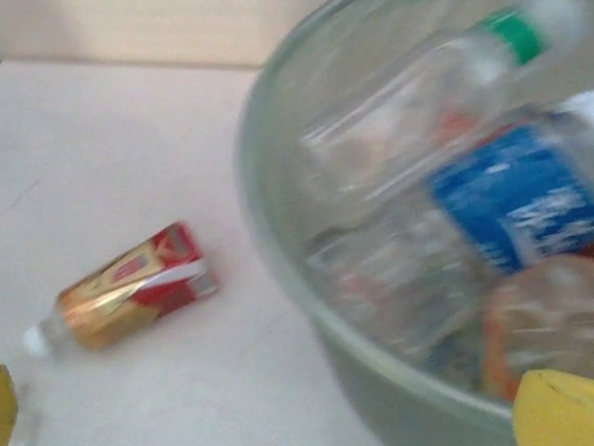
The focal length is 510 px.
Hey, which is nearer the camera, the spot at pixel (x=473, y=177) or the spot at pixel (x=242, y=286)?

The spot at pixel (x=473, y=177).

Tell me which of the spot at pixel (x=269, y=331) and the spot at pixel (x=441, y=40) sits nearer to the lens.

The spot at pixel (x=441, y=40).

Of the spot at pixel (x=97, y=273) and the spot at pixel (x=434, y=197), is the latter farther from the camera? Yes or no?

No.

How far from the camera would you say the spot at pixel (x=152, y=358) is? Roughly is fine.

471mm.

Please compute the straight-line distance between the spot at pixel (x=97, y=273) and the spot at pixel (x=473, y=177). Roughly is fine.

361mm.

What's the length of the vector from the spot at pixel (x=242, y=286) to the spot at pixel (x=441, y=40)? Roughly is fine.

317mm.

